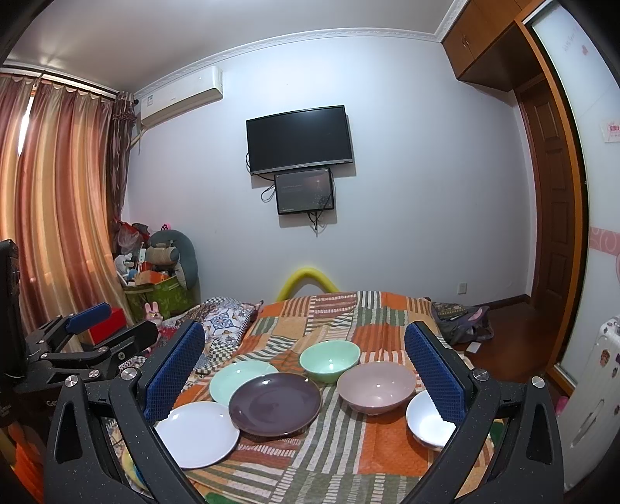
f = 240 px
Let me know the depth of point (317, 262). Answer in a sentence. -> The estimated depth of point (317, 262) from the camera is 1.76 m.
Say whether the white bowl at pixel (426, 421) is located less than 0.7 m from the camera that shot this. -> yes
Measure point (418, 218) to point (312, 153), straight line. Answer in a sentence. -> As the crow flies, point (418, 218) to point (312, 153) is 0.89 m.
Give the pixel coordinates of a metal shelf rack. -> The camera can't see the metal shelf rack from here.
